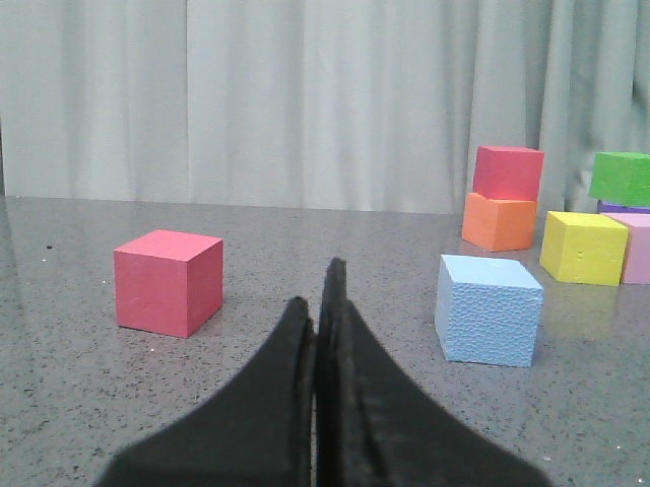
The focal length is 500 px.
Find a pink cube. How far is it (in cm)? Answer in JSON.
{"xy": [168, 271], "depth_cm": 35.8}
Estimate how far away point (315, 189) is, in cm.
79.1
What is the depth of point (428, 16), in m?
0.724
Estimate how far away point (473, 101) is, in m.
0.748
